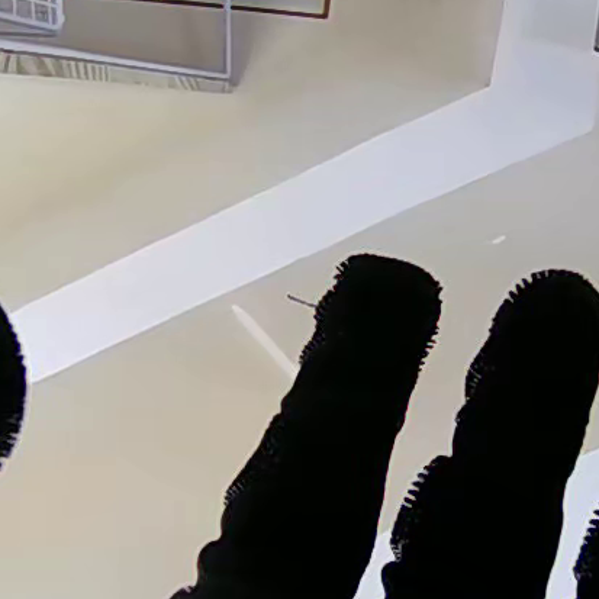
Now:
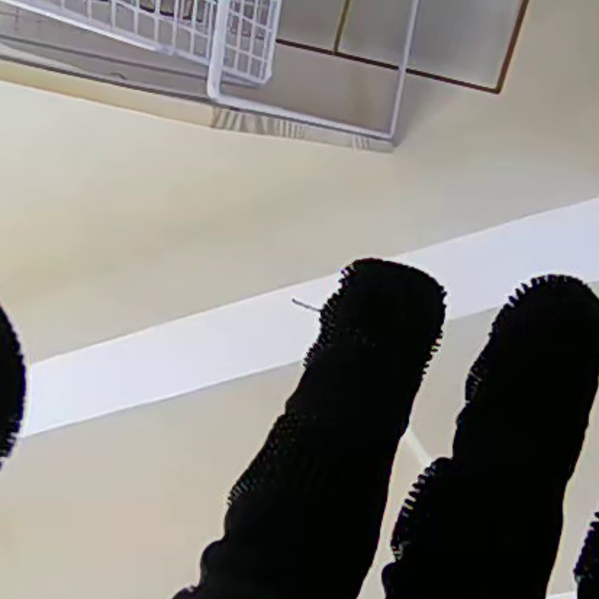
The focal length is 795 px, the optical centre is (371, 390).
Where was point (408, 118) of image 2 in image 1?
[243, 55]
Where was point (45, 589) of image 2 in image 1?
out of view
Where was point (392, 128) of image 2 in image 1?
[228, 67]
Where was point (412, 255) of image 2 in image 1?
[269, 193]
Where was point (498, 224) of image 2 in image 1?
[347, 149]
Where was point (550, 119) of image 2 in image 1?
[381, 37]
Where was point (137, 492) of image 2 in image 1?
[41, 472]
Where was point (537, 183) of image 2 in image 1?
[378, 103]
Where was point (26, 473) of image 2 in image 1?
out of view
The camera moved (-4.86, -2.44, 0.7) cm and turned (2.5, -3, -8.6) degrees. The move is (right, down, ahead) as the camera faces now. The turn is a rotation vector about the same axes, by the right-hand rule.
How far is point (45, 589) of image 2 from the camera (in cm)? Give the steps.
Same point in image 1: out of view, so can't triangulate
Depth ≈ 62.3 cm
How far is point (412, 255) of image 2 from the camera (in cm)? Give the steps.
Same point in image 1: (269, 193)
Lens distortion: small
Corrected for the turn = (269, 193) rotated by (-2.5, 3, 8.6) degrees = (339, 220)
Shift in x = 339 - 412 = -73 px
Pixels from centre = 339 - 371 = -32 px
Depth = (focal length · move right - pixels from centre · move ahead) / shift = (795 · (-4.86) - (-32) · 0.7) / (-73) = (-3863.7 - (-22.4)) / (-73) = -3841.3 / (-73) = 52.6 cm
